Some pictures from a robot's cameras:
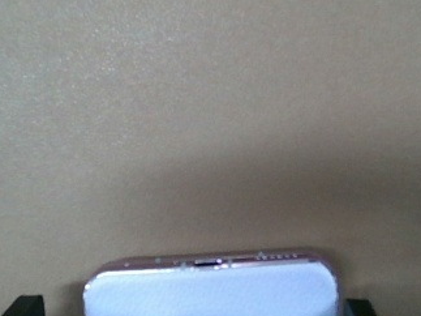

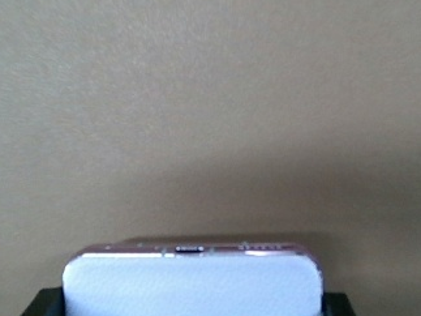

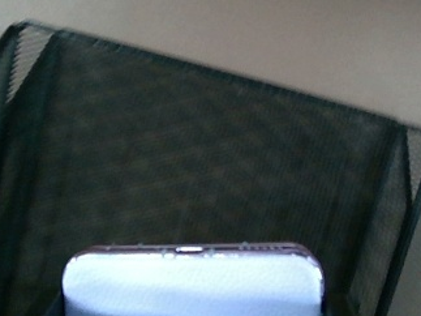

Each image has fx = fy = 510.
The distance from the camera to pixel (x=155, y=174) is 35 centimetres.
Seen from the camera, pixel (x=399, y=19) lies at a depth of 33 centimetres.
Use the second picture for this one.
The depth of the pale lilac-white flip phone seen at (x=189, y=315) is 15 centimetres.
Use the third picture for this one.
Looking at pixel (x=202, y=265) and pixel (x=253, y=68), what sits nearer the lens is pixel (x=202, y=265).
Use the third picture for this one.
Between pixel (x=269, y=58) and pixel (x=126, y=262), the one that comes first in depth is pixel (x=126, y=262).
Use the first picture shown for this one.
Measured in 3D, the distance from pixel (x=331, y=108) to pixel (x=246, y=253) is 5 centimetres.
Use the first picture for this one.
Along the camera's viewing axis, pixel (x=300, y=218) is 16 centimetres out.
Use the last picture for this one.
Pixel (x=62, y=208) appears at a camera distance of 35 centimetres.
